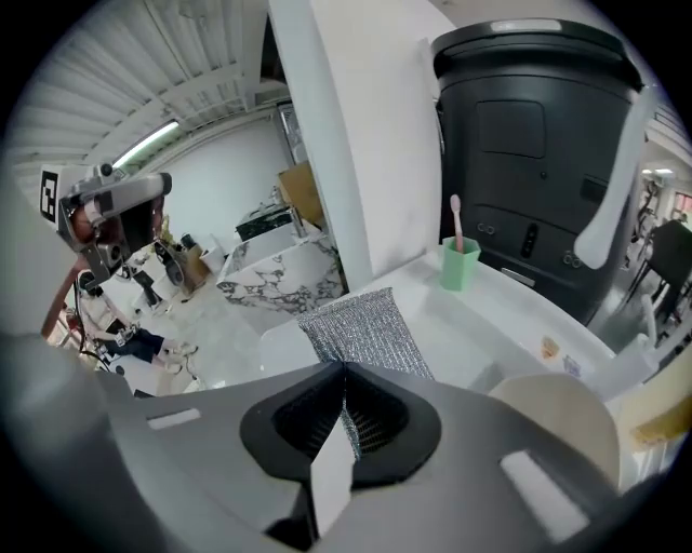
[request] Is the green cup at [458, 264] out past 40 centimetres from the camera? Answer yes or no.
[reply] No
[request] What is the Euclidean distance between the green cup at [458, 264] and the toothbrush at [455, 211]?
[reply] Around 11.0 centimetres
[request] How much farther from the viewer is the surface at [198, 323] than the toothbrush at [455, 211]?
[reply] Around 141.3 centimetres
